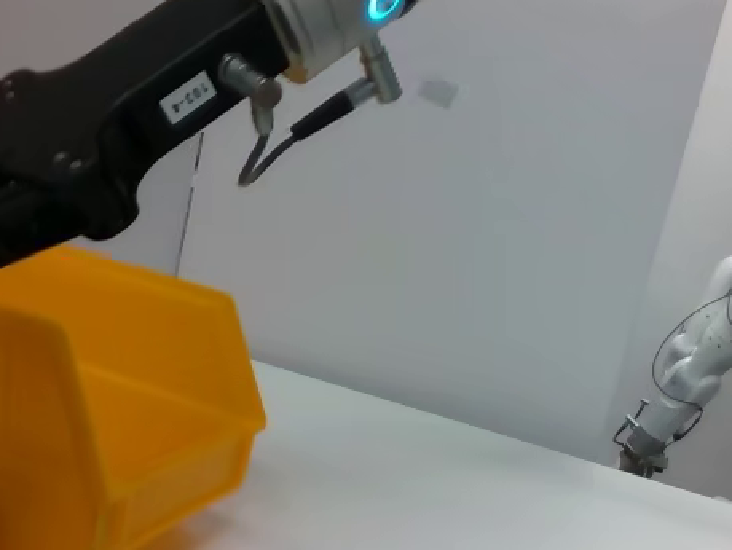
If I'm looking through this camera, how far away is the spot at [417, 495], in inches? A rough figure will do. Digits only.
Answer: 24
distance from camera to the spot at [70, 450], in inches? A rough figure will do. Digits only.
Answer: 15
camera to the spot at [704, 383] distance pls
[inches] A rough figure will do. Digits only.
Answer: 74
Report the depth value at the spot at [303, 298]. [inches] A rough figure will do. Digits only.
Answer: 34
Which object lies further away from the lens, the spot at [661, 303] or the spot at [286, 308]?
Answer: spot at [661, 303]
